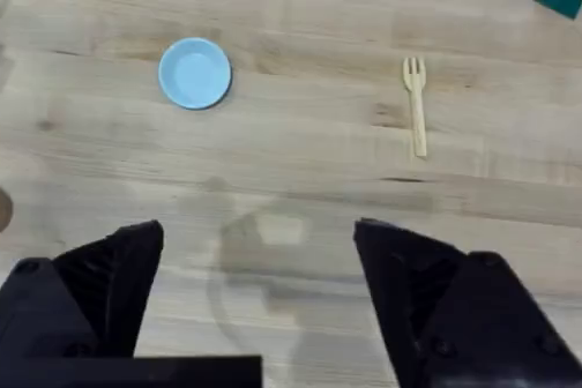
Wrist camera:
gripper opening for the light blue plate (inches)	3
the light blue plate z distance from camera (inches)	19
d(the fork near <413, 68>, the light blue plate near <195, 74>) (inches)	10
the fork near <413, 68> camera distance (inches)	19
